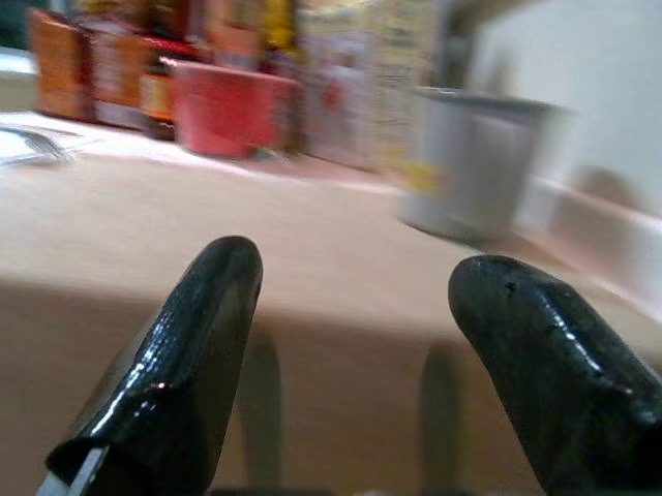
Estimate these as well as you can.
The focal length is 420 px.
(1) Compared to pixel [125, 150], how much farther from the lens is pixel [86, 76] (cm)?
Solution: roughly 13.7 cm
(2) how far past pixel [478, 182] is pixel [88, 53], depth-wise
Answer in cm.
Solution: roughly 28.9 cm
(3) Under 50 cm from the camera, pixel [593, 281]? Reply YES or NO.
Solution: YES
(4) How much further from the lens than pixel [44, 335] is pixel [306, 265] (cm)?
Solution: roughly 3.8 cm
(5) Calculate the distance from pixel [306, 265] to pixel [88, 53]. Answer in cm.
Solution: roughly 50.8 cm
